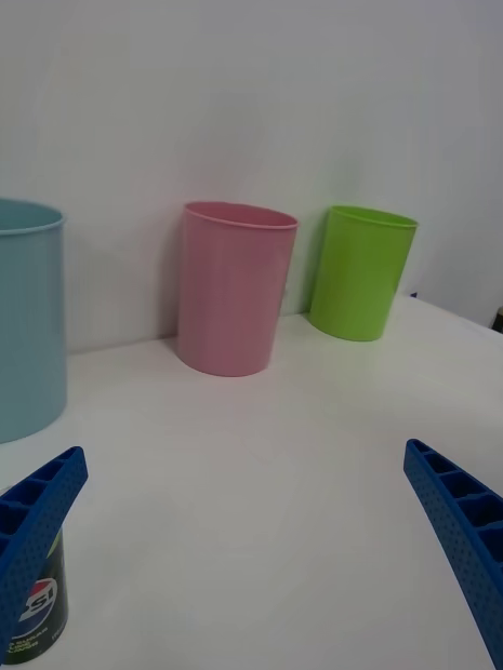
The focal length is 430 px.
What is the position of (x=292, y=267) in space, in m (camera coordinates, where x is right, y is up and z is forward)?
(0.075, 0.124, 0.779)

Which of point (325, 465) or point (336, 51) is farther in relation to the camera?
point (336, 51)

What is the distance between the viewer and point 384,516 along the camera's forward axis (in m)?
0.403

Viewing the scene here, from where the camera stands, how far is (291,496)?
414 mm

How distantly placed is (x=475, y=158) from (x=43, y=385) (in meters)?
0.999

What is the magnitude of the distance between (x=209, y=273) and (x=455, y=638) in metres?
0.436

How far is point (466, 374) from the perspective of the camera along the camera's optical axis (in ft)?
2.306

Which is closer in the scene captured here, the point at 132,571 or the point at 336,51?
the point at 132,571

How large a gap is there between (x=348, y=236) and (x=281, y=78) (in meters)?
0.255

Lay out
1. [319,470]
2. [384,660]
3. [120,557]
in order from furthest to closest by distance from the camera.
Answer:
[319,470]
[120,557]
[384,660]

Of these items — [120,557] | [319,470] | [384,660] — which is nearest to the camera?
[384,660]

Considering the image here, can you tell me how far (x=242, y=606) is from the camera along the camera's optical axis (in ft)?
1.018

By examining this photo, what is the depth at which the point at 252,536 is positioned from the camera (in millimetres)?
367

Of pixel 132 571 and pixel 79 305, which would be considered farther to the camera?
pixel 79 305

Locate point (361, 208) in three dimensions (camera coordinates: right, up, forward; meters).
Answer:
(0.204, 0.235, 0.785)

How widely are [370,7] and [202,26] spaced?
29.2 cm

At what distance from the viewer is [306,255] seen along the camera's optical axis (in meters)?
0.786

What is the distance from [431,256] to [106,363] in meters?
0.800

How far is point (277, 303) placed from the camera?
0.598m

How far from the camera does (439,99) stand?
32.00 inches

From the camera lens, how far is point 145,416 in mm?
503

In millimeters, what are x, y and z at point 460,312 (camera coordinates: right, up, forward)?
(602, 64, 1224)

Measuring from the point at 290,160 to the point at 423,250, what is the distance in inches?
18.65
